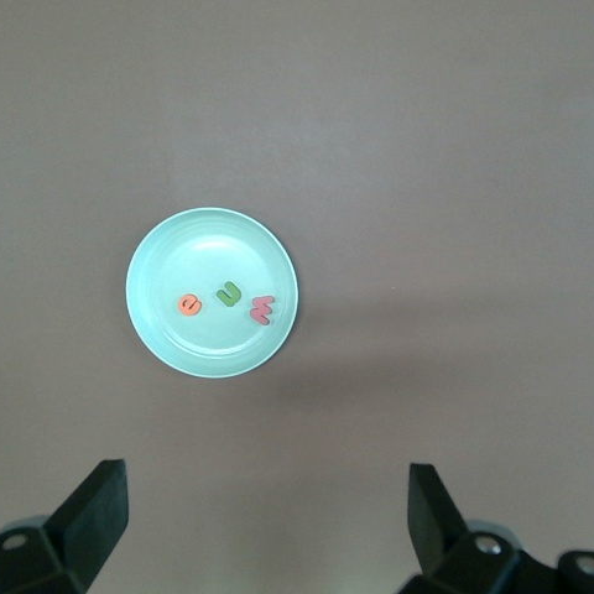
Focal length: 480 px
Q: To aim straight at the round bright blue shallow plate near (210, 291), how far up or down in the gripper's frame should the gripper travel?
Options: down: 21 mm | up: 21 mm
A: up: 21 mm
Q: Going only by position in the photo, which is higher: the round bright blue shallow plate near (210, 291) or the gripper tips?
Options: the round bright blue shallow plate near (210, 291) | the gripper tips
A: the round bright blue shallow plate near (210, 291)
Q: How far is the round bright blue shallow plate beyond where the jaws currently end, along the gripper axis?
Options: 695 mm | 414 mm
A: 414 mm
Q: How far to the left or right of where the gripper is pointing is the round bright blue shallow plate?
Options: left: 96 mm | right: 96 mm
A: left: 96 mm
